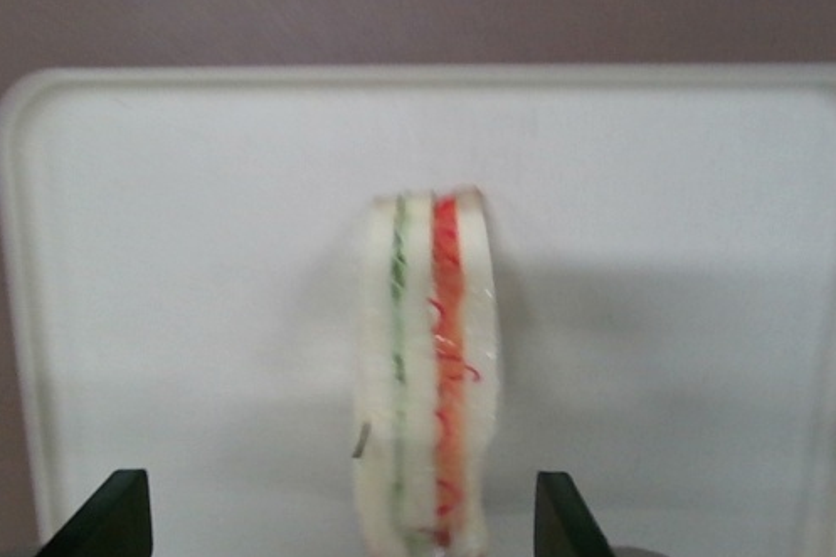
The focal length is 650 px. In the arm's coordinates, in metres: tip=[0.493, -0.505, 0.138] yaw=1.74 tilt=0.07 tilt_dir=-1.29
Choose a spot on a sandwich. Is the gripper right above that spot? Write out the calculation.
Sandwich: pixel (426, 399)
Going straight down, the gripper lands at: (375, 382)
Offset right in the picture ≈ 0.019 m
Offset up in the picture ≈ -0.004 m
Picture right, in the arm's axes = (cos(yaw), sin(yaw)) = (cos(1.74), sin(1.74)) = (-0.168, 0.986)
Picture up, in the arm's axes = (-sin(yaw), cos(yaw)) = (-0.986, -0.168)
Move = offset right * picture right + offset up * picture up = 0.019 * (-0.168, 0.986) + (-0.004) * (-0.986, -0.168) = (0.001, 0.019) m
Goal = tip + move = (0.493, -0.505) + (0.001, 0.019) = (0.494, -0.486) m
Distance to move = sqrt(0.001^2 + 0.019^2) = 0.019 m
Lined up (within 0.02 m)? 0.019 < 0.02, so yes
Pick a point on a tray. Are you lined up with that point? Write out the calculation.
Tray: pixel (192, 194)
Going straight down, the gripper lands at: (375, 382)
Offset right in the picture ≈ -0.086 m
Offset up in the picture ≈ 0.064 m
Picture right, in the arm's axes = (cos(yaw), sin(yaw)) = (cos(1.74), sin(1.74)) = (-0.168, 0.986)
Picture up, in the arm's axes = (-sin(yaw), cos(yaw)) = (-0.986, -0.168)
Move = offset right * picture right + offset up * picture up = -0.086 * (-0.168, 0.986) + 0.064 * (-0.986, -0.168) = (-0.049, -0.096) m
Goal = tip + move = (0.493, -0.505) + (-0.049, -0.096) = (0.444, -0.601) m
Distance to move = sqrt((-0.049)^2 + (-0.096)^2) = 0.108 m
Lined up (within 0.02 m)? 0.108 >= 0.02, so no
